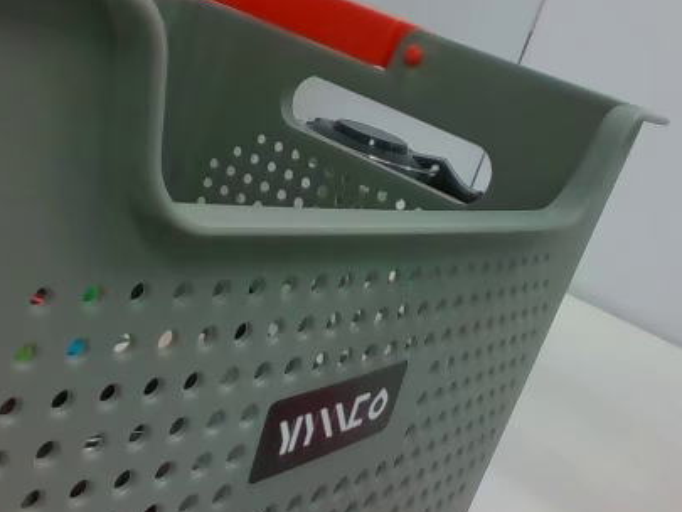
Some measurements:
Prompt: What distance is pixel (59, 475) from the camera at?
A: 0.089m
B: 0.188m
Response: B

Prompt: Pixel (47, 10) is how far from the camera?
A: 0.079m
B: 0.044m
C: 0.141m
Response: C

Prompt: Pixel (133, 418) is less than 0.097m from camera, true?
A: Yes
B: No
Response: B

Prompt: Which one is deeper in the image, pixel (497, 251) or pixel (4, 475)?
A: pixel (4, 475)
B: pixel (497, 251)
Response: B

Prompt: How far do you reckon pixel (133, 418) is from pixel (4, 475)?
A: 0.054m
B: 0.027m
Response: B

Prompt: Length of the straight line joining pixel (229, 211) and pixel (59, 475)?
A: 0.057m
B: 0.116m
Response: A

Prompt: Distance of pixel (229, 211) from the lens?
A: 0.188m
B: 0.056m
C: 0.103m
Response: A

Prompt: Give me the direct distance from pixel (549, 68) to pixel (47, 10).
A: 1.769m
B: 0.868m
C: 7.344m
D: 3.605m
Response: B

